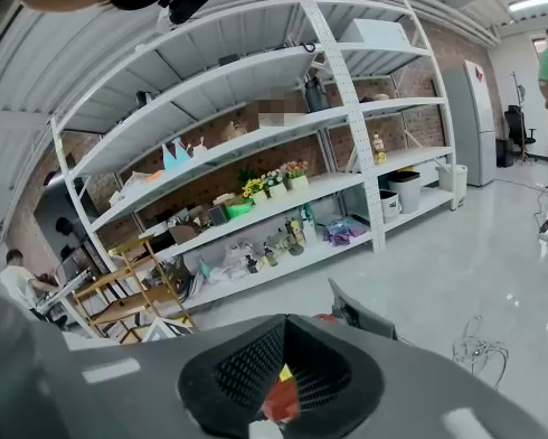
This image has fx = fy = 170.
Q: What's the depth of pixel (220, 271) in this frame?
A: 122.3 centimetres
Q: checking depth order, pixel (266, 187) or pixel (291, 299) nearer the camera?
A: pixel (291, 299)
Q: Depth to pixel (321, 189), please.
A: 98.0 centimetres
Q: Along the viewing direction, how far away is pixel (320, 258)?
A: 109.1 centimetres
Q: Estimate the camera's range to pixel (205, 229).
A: 106.0 centimetres
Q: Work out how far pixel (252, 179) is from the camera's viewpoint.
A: 126.9 centimetres
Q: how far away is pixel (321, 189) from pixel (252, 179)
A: 54.2 centimetres
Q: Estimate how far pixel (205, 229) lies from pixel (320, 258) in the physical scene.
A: 78.1 centimetres
